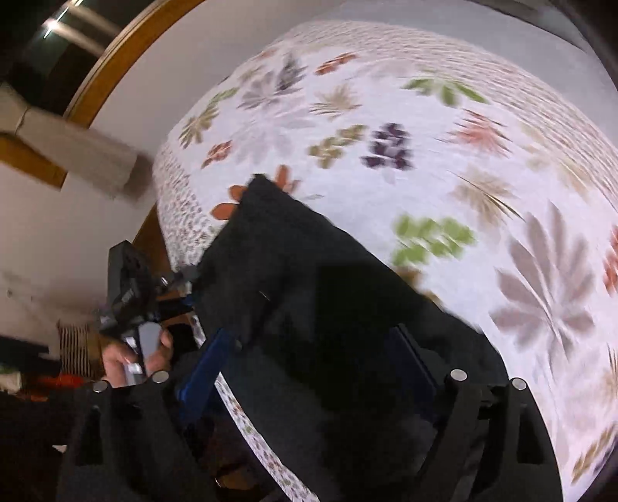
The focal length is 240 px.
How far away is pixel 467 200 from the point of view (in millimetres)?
216

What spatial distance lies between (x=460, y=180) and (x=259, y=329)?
0.941 ft

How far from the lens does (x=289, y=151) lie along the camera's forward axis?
32.9 cm

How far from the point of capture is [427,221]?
0.230m

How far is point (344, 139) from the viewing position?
0.976 feet

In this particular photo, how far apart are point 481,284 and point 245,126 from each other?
45.6cm

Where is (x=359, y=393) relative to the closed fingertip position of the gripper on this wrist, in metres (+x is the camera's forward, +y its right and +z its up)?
(0.065, 0.047, -0.085)

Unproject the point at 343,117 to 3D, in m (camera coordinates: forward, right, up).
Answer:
(0.308, 0.054, 0.220)

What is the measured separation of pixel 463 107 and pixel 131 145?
1314mm

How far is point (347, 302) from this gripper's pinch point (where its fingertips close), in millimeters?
95

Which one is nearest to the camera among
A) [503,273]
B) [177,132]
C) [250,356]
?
[503,273]

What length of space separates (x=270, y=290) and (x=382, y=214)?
148 millimetres

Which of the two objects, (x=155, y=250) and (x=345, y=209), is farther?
(x=155, y=250)

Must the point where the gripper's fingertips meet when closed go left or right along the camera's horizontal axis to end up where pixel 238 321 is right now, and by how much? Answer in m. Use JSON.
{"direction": "left", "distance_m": 0.078}

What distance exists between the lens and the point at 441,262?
213 millimetres

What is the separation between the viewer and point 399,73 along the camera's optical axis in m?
0.286

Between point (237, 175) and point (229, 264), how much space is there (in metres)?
0.165

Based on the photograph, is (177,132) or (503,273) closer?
(503,273)

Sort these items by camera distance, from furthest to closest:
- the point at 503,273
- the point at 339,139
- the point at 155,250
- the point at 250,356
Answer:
the point at 155,250
the point at 339,139
the point at 250,356
the point at 503,273

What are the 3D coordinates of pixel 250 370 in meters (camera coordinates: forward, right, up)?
(0.247, -0.065, -0.123)

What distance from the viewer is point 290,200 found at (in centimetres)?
27.4

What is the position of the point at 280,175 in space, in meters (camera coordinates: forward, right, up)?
(0.322, -0.038, 0.126)

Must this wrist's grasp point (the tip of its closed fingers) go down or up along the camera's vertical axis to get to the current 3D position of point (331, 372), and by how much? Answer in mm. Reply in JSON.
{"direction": "down", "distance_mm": 68}

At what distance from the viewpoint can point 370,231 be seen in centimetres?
25.0

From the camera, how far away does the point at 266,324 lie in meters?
0.245

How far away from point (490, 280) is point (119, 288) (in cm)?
38.6

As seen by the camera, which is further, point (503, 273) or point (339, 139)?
point (339, 139)
